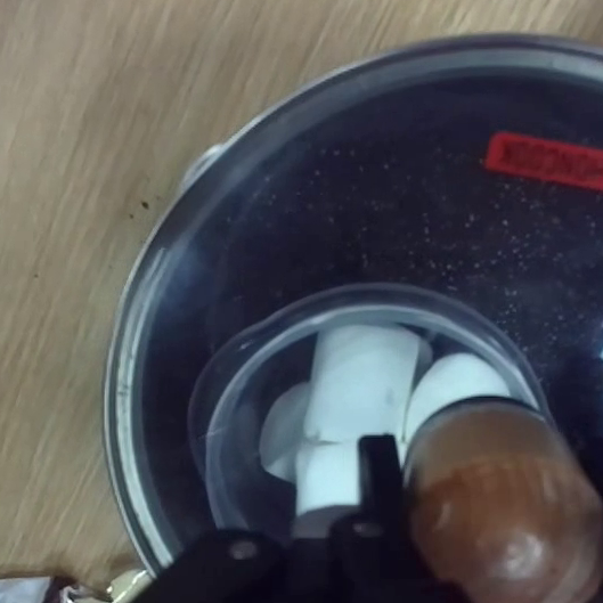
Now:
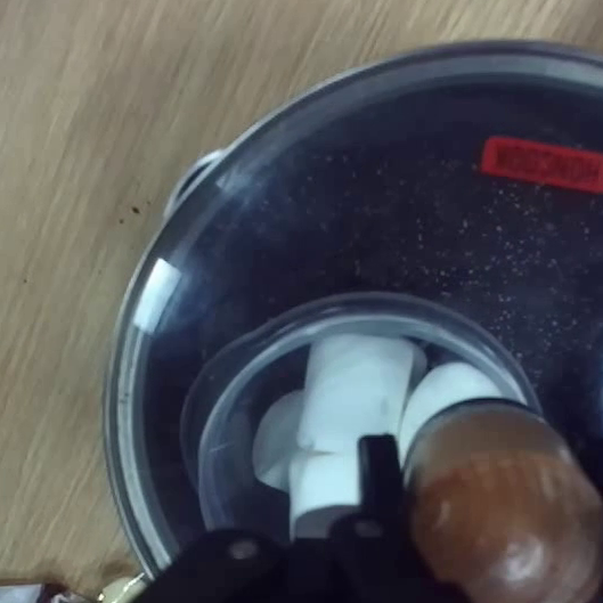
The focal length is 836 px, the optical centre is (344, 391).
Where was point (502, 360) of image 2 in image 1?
[508, 352]
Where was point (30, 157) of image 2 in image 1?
[41, 153]
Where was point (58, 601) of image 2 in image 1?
[67, 593]
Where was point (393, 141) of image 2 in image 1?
[399, 133]
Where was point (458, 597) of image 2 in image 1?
on the gripper
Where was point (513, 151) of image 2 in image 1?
[519, 147]
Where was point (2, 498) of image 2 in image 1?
[13, 491]
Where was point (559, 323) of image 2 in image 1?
[563, 313]
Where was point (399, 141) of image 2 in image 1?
[405, 133]
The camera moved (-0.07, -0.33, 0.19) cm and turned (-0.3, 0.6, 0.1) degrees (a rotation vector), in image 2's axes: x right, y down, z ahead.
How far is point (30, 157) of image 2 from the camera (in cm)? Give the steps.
Match in image 1: (41, 153)
Lens distortion: small
Without the rotation = (41, 153) rotated by (0.3, -0.6, -0.1) degrees = (30, 148)
Disparity in y = 148 - 157 = -9 px, too small to triangulate
Estimated depth ≈ 25.8 cm
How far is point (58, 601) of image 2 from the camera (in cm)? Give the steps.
Match in image 1: (67, 593)
Lens distortion: small
Without the rotation = (67, 593) rotated by (0.3, -0.6, -0.1) degrees = (58, 590)
Disparity in y = 590 - 601 = -11 px
Pixels from centre = 590 - 391 = 199 px
Depth = (focal length × move down - pixels from centre × move ahead) / disparity = (836 × (-0.33) - 199 × 0.19) / (-11) = (-275.88 - 37.81) / (-11) = -313.69 / (-11) = 28.5 cm
